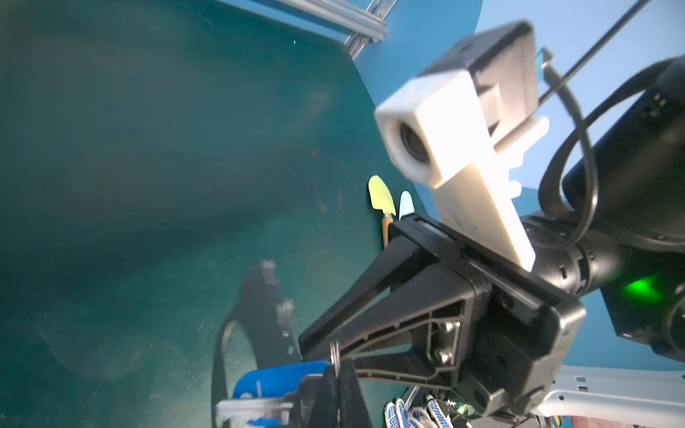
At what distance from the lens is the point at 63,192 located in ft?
0.742

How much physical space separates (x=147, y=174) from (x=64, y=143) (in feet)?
0.220

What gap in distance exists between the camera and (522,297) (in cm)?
10.8

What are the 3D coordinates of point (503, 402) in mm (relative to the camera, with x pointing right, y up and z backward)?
(82, -77, -118)

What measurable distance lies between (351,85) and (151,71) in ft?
1.396

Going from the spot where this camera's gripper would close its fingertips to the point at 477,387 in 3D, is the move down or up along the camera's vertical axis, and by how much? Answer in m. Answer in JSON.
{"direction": "down", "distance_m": 0.020}

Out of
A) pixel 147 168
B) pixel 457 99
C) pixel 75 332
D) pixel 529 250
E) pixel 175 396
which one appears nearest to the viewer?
pixel 457 99

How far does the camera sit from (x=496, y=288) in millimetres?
115

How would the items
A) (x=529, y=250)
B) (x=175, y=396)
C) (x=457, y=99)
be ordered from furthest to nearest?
(x=175, y=396) → (x=529, y=250) → (x=457, y=99)

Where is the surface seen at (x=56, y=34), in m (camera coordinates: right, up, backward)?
(-0.304, 0.205, -0.261)

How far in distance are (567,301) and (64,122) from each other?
1.375 ft

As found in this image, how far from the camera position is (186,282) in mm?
264

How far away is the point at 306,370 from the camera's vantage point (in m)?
0.097

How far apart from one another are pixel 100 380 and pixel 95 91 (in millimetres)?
280

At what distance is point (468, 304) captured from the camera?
0.370 ft

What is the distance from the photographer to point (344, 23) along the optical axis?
1.712 ft

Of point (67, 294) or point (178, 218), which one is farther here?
point (178, 218)

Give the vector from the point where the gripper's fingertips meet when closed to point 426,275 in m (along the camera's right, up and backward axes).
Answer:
(0.048, 0.031, -0.033)

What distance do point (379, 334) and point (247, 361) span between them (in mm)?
218

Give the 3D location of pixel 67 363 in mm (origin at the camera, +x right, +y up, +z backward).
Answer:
(-223, -97, -196)

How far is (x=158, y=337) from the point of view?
236mm

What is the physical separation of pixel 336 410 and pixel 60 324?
26.6 centimetres

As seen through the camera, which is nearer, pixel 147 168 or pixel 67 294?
pixel 67 294

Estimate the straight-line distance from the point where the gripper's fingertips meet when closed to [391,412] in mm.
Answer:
349

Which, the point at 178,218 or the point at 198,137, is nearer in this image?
the point at 178,218

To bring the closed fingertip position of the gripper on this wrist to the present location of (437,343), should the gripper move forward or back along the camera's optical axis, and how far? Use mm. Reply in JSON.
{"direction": "forward", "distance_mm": 30}

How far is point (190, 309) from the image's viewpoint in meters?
0.258
